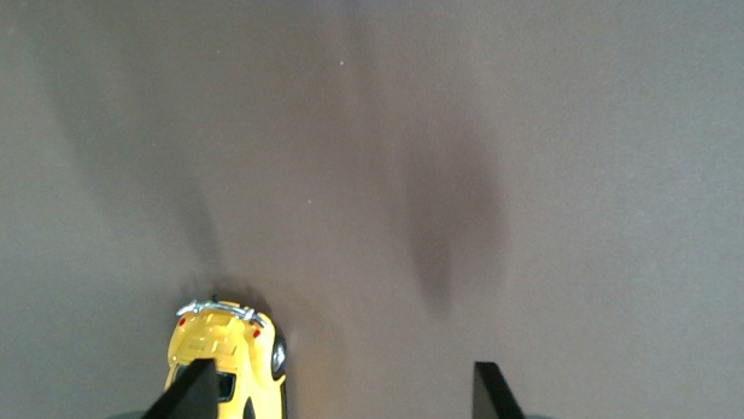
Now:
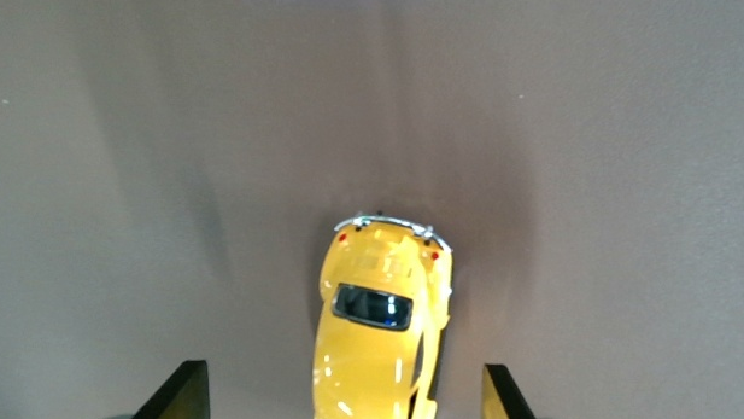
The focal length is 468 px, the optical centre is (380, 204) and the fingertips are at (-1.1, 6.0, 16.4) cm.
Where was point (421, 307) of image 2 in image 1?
[245, 378]
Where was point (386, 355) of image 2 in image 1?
out of view
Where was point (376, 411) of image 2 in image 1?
out of view
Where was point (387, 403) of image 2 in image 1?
out of view
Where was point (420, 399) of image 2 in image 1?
out of view
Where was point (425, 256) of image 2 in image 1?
[248, 335]
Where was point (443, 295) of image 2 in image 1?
[266, 363]
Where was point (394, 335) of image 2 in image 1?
[222, 405]
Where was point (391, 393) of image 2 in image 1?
out of view
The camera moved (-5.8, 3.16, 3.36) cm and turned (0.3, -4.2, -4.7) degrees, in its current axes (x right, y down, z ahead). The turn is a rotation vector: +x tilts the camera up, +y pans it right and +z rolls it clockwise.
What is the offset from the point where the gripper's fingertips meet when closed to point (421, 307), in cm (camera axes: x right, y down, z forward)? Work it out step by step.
In image 1: (245, 378)
Lens distortion: small
Corrected for the turn = (245, 378) rotated by (-0.3, 4.2, 4.7) degrees = (268, 367)
Parallax in x = 268 - 421 = -153 px
Pixels from centre = 268 - 380 = -112 px
Depth = (focal length * move right - pixels from centre * move ahead) / parallax = (468 * (-5.8) - (-112) * 3.36) / (-153) = (-2714.4 - (-376.32)) / (-153) = -2338.08 / (-153) = 15.3 cm
Right of the camera = (x - centre x) * depth / focal length = (421 - 380) * 15.3 / 468 = 1.3 cm
Down from the camera = (y - centre y) * depth / focal length = (307 - 204) * 15.3 / 468 = 3.4 cm
From the fingertips = (right, down, depth) - fingertips = (1.3, 3.4, 15.3) - (-1.1, 6.0, 16.4) = (2.4, -2.6, -1.1) cm
Between the fingers? no
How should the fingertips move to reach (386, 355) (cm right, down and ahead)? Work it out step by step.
In image 1: out of view, so can't triangulate
Depth: about 15.0 cm
Right of the camera = (x - centre x) * depth / focal length = (386 - 380) * 15.0 / 468 = 0.2 cm
Down from the camera = (y - centre y) * depth / focal length = (355 - 204) * 15.0 / 468 = 4.8 cm
From the fingertips = (right, down, depth) - fingertips = (0.2, 4.8, 15.0) - (-1.1, 6.0, 16.4) = (1.3, -1.2, -1.4) cm
Between the fingers? maybe
